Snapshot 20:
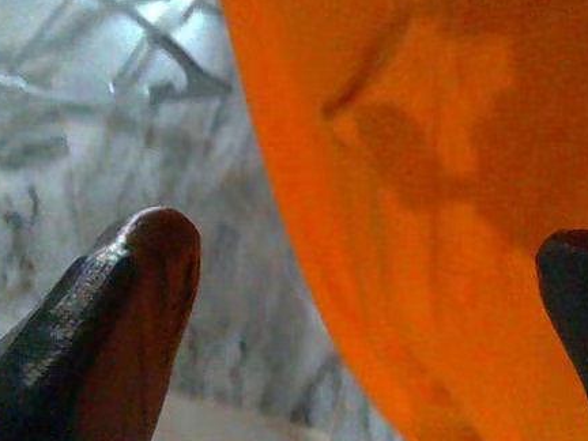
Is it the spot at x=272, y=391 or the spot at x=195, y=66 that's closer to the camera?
spot at x=272, y=391
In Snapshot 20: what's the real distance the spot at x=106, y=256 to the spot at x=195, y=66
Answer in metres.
0.937
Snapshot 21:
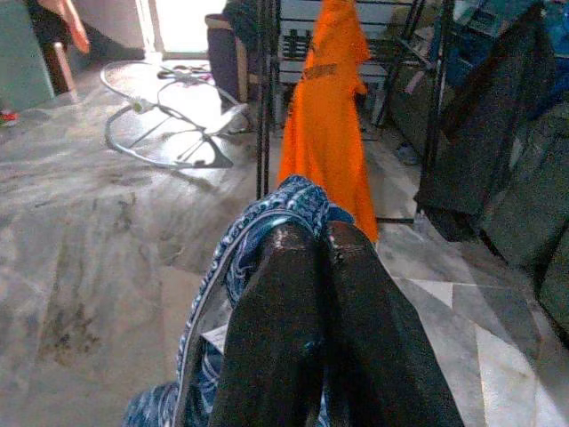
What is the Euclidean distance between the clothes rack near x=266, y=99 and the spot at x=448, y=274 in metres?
0.796
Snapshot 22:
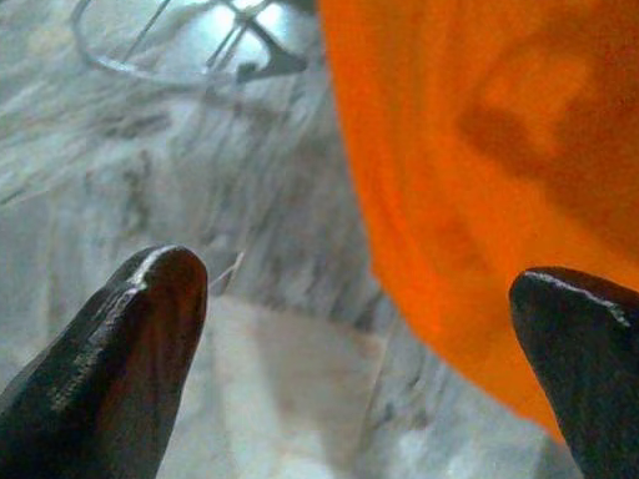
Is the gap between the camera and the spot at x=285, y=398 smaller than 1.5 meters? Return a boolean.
true
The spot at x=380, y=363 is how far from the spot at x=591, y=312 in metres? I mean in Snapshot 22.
0.709
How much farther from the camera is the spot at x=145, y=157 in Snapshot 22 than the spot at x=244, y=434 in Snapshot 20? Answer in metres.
0.385
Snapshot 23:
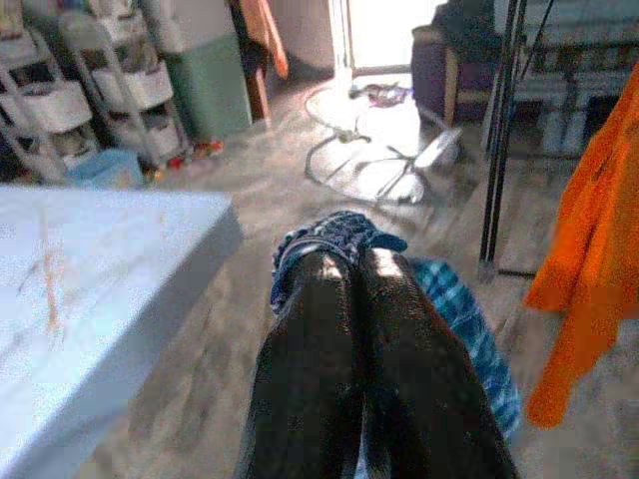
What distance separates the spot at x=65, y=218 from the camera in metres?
0.382
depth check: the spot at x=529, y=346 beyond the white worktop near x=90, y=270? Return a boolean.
true
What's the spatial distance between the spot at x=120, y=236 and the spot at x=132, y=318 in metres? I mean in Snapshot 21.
0.348
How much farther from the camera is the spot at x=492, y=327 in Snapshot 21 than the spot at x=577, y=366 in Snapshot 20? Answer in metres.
0.901
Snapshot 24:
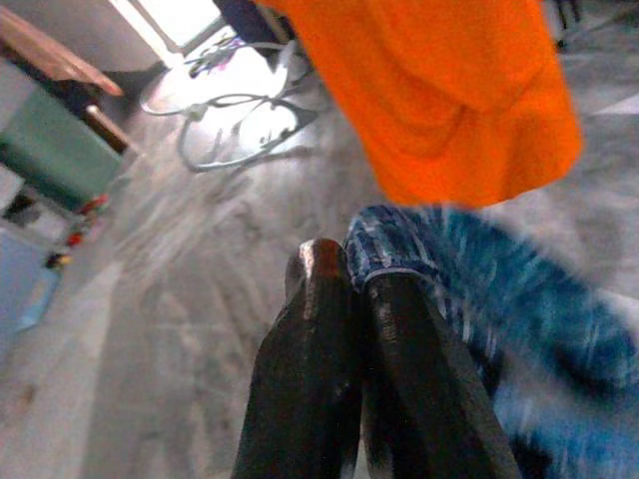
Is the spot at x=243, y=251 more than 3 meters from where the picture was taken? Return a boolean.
false
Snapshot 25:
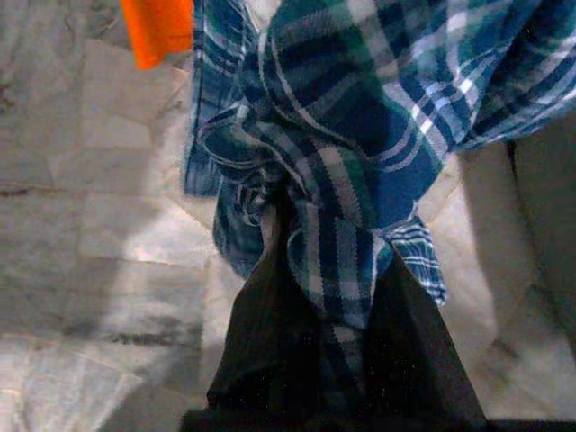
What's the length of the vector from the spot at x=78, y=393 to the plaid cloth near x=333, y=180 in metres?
0.756
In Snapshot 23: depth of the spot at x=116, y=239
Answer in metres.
0.341
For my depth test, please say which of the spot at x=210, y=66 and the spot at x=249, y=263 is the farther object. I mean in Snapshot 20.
spot at x=210, y=66
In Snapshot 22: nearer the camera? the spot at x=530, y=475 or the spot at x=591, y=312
spot at x=591, y=312
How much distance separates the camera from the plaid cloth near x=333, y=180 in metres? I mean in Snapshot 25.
0.059
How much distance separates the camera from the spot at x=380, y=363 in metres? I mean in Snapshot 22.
0.759
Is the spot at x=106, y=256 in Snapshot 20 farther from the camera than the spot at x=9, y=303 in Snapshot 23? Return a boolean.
false
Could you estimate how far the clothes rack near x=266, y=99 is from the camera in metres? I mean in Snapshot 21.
1.125
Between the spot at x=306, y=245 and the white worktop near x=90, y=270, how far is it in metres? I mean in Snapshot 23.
0.279
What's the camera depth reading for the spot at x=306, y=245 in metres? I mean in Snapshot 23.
0.089
